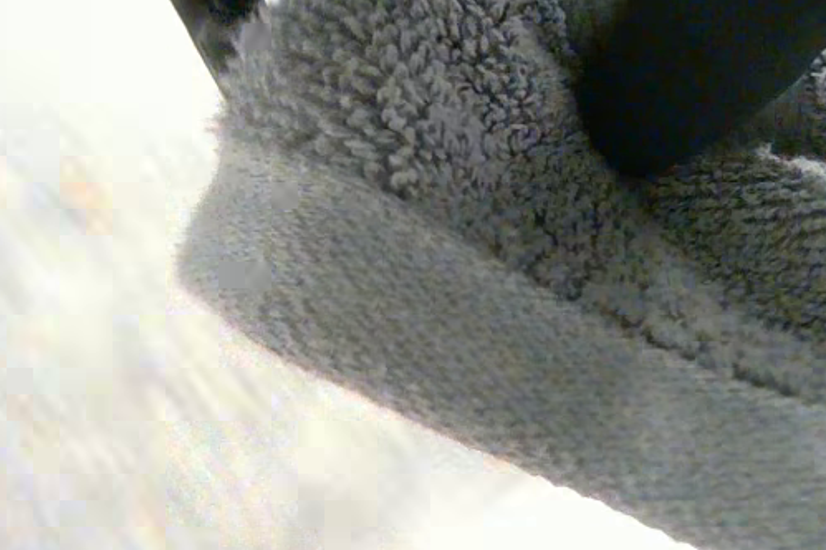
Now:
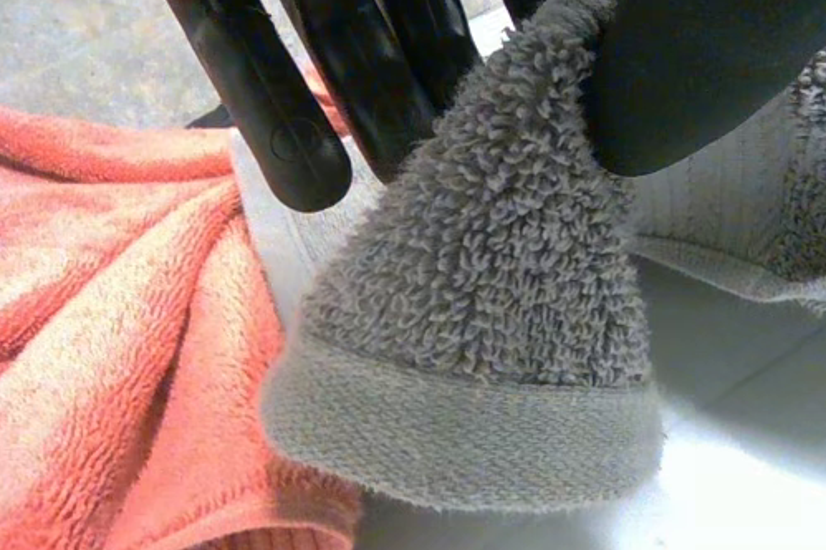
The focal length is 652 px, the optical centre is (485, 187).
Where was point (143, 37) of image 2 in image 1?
[172, 462]
